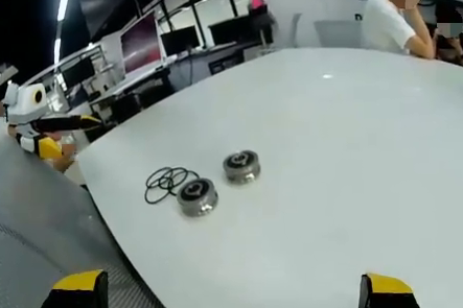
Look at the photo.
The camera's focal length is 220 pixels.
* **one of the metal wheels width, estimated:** 3.8 centimeters
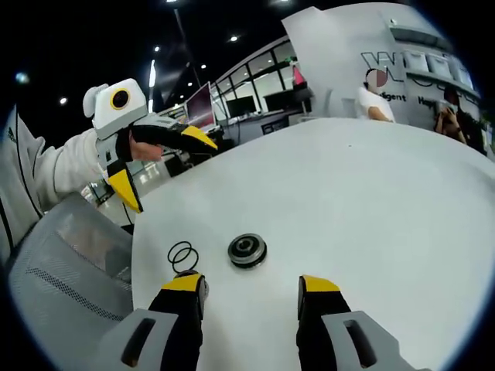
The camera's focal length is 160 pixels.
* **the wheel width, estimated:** 4.2 centimeters
